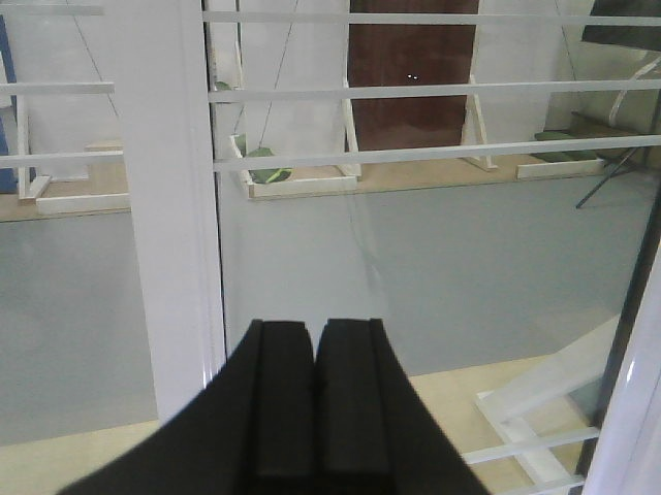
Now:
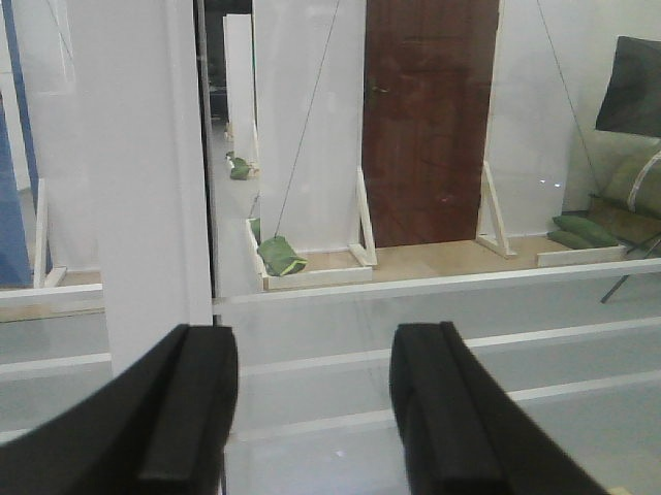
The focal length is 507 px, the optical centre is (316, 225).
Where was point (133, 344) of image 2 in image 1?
[128, 36]
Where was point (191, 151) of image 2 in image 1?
out of view
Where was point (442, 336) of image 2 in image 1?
on the gripper
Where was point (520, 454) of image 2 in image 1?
on the gripper
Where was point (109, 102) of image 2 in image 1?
out of view
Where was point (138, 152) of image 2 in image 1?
out of view
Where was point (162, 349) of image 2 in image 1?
on the gripper
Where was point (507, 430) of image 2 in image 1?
on the gripper
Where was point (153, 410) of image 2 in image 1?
on the gripper
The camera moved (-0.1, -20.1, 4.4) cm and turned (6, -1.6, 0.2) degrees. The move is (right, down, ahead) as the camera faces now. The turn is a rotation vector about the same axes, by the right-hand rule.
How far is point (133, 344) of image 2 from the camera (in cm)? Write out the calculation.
Same point in image 1: (128, 36)
Lens distortion: small
With the camera's turn undone = (128, 36) rotated by (-6, 1.6, -0.2) degrees = (149, 97)
Shift in y = 97 - 344 = -247 px
Pixels from centre = 97 - 225 = -128 px
Depth = (focal length × move down - pixels from centre × move ahead) / shift = (507 × (-20.1) - (-128) × 4.4) / (-247) = (-10190.7 - (-563.2)) / (-247) = -9627.5 / (-247) = 39.0 cm
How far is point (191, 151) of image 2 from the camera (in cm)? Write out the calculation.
Same point in image 1: out of view, so can't triangulate
Depth ≈ 36.2 cm
